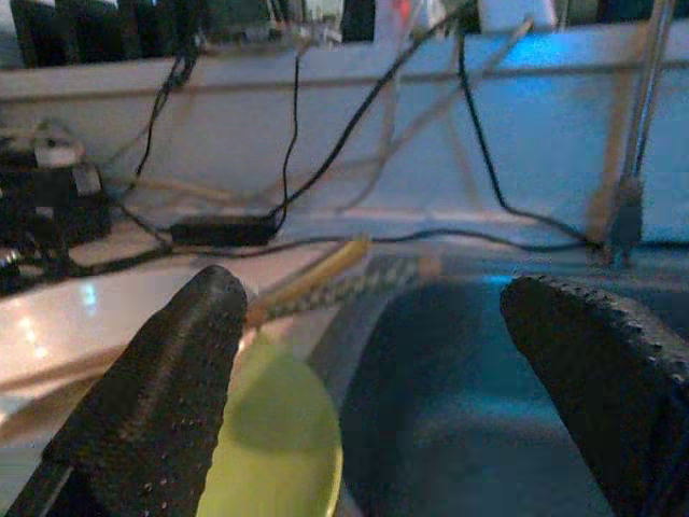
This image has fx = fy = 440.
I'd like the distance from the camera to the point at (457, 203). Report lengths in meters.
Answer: Approx. 0.528 meters
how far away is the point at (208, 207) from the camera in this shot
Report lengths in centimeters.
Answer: Approx. 61.0 centimeters
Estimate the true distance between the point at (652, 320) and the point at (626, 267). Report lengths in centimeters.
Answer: Approx. 44.4 centimeters
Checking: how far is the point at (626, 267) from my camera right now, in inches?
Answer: Approx. 17.5 inches
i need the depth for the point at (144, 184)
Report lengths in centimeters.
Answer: Approx. 62.5 centimeters
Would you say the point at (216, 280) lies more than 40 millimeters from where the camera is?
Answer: Yes
